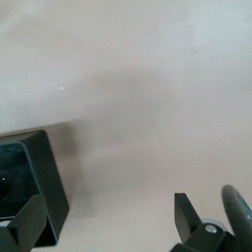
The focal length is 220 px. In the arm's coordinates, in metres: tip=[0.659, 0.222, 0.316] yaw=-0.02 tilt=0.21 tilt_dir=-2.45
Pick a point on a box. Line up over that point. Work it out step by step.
Box: at (47, 178)
Spot straight below the gripper: (141, 108)
Gap right in the image: about -0.191 m
Gap up in the image: about -0.142 m
Image right, in the arm's axes = (cos(yaw), sin(yaw)) = (cos(-0.02), sin(-0.02)) = (1.000, -0.020)
Image up, in the arm's axes = (-sin(yaw), cos(yaw)) = (0.020, 1.000)
Move = gap right * image right + gap up * image up = -0.191 * (1.000, -0.020) + (-0.142) * (0.020, 1.000) = (-0.194, -0.138) m
New position = tip + move = (0.659, 0.222) + (-0.194, -0.138) = (0.465, 0.084) m
Length of the move = sqrt((-0.194)^2 + (-0.138)^2) = 0.238 m
Lined up already (within 0.02 m)? 0.238 >= 0.02, so no
